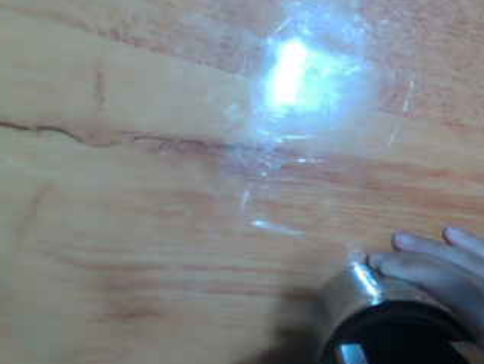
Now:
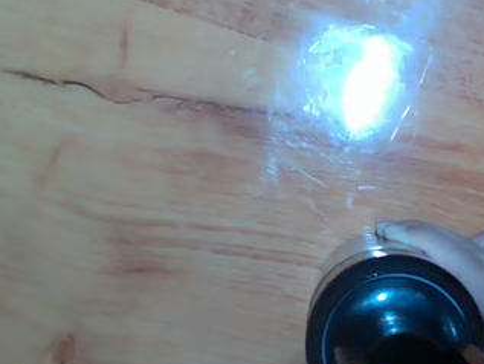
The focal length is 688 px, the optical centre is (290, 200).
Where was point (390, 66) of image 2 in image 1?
[372, 96]
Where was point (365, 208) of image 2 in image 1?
[356, 238]
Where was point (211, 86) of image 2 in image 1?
[193, 124]
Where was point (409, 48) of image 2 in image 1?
[390, 77]
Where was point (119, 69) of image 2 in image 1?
[96, 112]
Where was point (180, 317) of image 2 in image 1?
[177, 360]
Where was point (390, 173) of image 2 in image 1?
[378, 202]
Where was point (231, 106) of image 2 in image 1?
[215, 143]
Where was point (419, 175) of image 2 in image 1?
[407, 202]
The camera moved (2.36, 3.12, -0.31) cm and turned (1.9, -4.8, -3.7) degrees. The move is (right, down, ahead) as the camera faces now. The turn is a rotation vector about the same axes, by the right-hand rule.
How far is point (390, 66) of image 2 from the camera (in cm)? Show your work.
Same point in image 1: (372, 96)
Lens distortion: small
Without the rotation = (372, 96) rotated by (-1.9, 4.8, 3.7) degrees = (437, 125)
Shift in y = 125 - 66 = 59 px
Pixels from centre = 125 - 200 = -75 px
Depth = (focal length * move down - pixels from centre * move ahead) / shift = (688 * 3.12 - (-75) * (-0.31)) / 59 = (2146.56 - 23.25) / 59 = 2123.31 / 59 = 36.0 cm
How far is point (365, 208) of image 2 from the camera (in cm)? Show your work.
Same point in image 1: (356, 238)
Lens distortion: small
Without the rotation = (356, 238) rotated by (-1.9, 4.8, 3.7) degrees = (412, 268)
Shift in y = 268 - 208 = 60 px
Pixels from centre = 268 - 200 = 68 px
Depth = (focal length * move down - pixels from centre * move ahead) / shift = (688 * 3.12 - 68 * (-0.31)) / 60 = (2146.56 - (-21.08)) / 60 = 2167.64 / 60 = 36.1 cm
